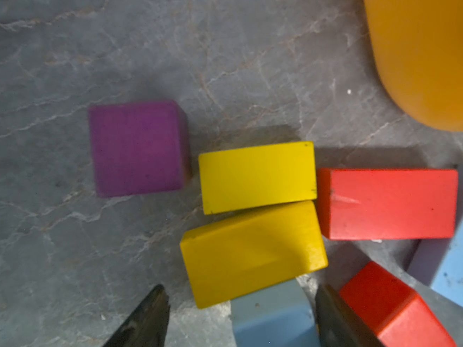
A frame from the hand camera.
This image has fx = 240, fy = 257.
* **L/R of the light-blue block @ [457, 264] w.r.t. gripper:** right
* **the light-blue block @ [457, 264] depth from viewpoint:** 10.8 cm
